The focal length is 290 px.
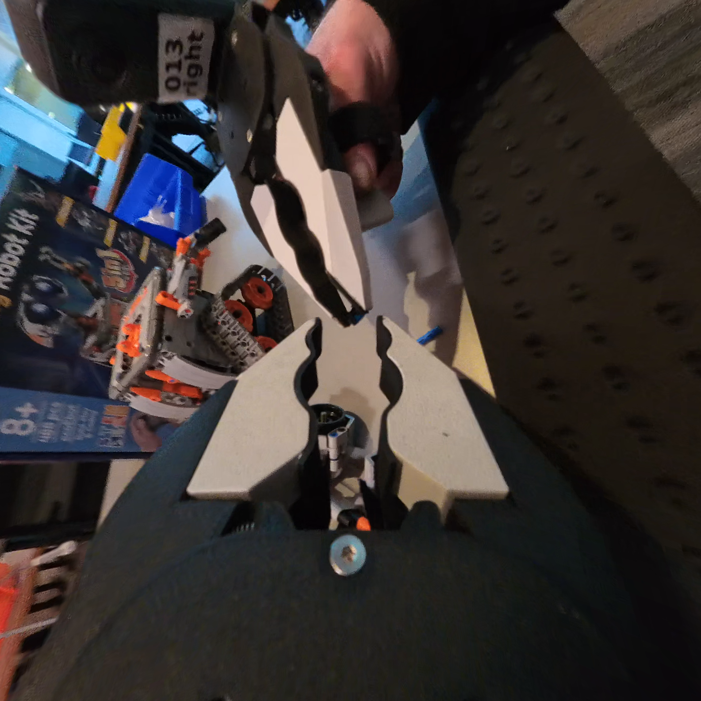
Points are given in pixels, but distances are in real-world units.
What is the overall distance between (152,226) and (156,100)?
366mm

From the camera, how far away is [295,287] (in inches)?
12.63

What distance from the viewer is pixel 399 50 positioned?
0.17m

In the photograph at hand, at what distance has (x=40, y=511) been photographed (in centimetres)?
104.4

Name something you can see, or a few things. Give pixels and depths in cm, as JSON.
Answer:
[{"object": "blue pin", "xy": [430, 336], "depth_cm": 20.0}, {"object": "printed kit box", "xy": [57, 303], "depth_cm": 33.3}, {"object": "tracked grey-and-orange vehicle", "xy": [227, 326], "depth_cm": 25.0}, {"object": "black perforated mat", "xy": [588, 303], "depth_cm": 13.7}, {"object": "grey motor assembly", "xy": [333, 428], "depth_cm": 20.1}]

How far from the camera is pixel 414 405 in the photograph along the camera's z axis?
0.276 ft

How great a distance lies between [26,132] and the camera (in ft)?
14.29

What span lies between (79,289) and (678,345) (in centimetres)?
51.8

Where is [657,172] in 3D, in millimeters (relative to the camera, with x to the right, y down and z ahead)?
(139, -80, 133)

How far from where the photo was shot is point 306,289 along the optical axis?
0.16 metres

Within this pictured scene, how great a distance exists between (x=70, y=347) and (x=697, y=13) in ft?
5.34

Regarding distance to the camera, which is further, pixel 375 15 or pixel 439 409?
pixel 375 15

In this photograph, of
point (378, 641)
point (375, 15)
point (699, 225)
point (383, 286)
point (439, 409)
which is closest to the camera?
point (378, 641)

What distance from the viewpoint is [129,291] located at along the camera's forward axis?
1.307 ft

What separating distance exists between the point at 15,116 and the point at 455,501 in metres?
7.31

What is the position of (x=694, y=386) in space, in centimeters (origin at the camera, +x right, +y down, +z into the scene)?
(12.8, 1.3, 10.9)

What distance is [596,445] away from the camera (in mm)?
122

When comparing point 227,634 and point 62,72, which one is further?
point 62,72
